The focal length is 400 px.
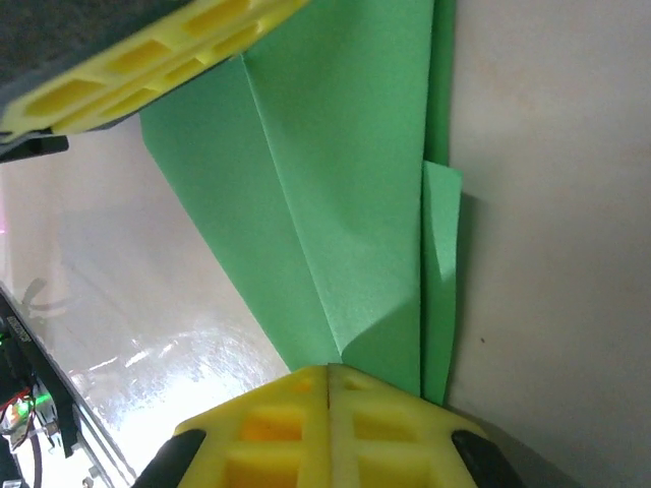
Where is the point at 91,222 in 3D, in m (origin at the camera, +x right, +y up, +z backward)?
(-0.104, 0.010, -0.178)

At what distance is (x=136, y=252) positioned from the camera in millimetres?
152

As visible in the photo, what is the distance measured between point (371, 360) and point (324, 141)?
4.5cm

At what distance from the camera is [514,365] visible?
6.5 cm

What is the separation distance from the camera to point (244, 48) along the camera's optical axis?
7.9 centimetres

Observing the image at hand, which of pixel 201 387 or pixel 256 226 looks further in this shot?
pixel 201 387

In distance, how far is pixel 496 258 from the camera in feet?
0.20

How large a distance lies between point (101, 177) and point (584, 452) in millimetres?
171

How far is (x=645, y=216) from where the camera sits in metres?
0.05

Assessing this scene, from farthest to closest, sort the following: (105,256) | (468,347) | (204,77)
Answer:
1. (105,256)
2. (204,77)
3. (468,347)

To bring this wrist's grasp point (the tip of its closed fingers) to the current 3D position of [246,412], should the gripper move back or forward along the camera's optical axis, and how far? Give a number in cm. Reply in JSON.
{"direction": "back", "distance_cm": 2.3}

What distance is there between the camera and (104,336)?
205 millimetres

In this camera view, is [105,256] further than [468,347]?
Yes

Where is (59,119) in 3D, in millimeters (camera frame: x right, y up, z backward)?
(-42, 20, -64)

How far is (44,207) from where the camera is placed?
221 mm

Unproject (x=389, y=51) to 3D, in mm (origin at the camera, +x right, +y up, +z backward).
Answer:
(11, 31, -64)

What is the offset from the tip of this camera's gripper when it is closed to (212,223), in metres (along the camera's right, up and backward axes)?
(-0.033, 0.040, -0.019)

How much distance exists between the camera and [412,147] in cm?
6.6

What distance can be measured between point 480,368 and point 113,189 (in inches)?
5.67

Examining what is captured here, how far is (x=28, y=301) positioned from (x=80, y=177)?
0.20 metres

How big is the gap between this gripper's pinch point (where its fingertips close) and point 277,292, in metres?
0.03

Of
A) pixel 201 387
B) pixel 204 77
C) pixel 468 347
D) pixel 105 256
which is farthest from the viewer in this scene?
pixel 105 256

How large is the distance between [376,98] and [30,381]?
39.5cm

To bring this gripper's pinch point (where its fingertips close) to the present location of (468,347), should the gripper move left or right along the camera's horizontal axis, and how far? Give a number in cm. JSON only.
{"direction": "right", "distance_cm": 2.4}

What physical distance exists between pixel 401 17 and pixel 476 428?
0.07m

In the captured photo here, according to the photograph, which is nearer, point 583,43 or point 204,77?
point 583,43

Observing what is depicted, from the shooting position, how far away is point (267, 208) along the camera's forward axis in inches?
3.75
